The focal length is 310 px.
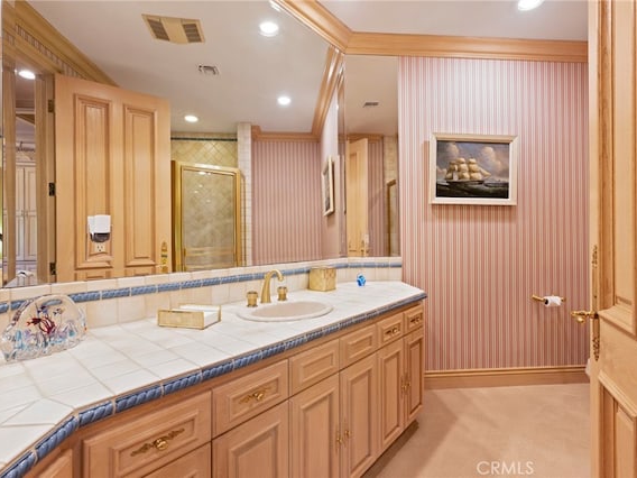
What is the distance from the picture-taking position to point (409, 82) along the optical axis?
96.5 inches

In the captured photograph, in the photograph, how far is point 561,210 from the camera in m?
2.55

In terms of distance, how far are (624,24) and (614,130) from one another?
9.5 inches

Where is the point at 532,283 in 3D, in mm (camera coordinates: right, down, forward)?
(1709, 355, 2543)

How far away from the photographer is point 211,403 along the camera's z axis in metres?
0.91

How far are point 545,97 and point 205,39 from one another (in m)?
2.59

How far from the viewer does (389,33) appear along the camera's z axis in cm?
235

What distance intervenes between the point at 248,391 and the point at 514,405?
2.16 meters

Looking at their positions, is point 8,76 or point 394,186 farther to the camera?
point 394,186

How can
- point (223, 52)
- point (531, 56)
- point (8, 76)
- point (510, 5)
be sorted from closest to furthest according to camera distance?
point (8, 76), point (223, 52), point (510, 5), point (531, 56)

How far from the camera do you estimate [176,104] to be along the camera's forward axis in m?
1.49

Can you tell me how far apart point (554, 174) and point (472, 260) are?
963 mm

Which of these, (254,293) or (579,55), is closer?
(254,293)

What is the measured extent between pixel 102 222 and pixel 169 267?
0.33m

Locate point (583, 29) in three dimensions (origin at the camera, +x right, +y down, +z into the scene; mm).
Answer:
(1962, -1548, 2359)

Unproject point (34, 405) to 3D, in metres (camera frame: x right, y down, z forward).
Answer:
(-0.63, 0.37, 0.68)

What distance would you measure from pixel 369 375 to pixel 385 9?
7.44 ft

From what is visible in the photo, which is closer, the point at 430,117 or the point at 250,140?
the point at 250,140

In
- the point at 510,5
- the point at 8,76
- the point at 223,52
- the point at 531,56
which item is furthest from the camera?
the point at 531,56

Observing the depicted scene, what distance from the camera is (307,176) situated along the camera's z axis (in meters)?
2.12

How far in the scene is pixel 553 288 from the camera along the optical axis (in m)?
2.55

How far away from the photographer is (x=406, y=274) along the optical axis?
8.02 feet

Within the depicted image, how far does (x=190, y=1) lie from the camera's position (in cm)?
150
